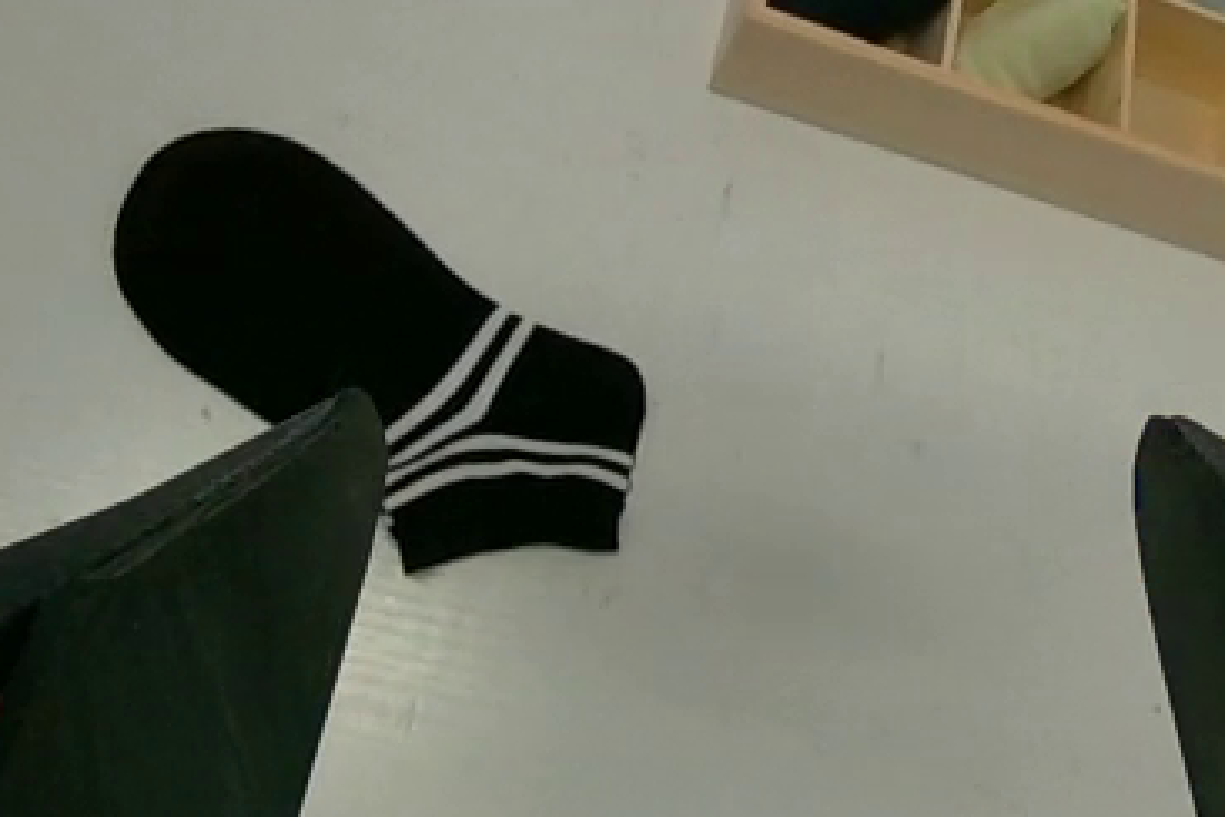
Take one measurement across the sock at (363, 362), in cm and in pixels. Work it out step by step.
Actual size: about 19.8 cm
Opposite edges: (124, 204), (617, 531)
Size in pixels = sqrt((617 - 124)^2 + (531 - 204)^2) = 592 px
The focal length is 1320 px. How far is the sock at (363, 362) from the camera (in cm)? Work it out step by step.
Distance = focal length * actual size / size in pixels = 1320 * 19.8 / 592 = 44.1 cm
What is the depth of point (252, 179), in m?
0.45
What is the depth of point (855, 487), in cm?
47.9
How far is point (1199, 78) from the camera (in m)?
0.57
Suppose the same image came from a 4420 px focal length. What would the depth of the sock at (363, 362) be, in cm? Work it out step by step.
Distance = focal length * actual size / size in pixels = 4420 * 19.8 / 592 = 147.8 cm
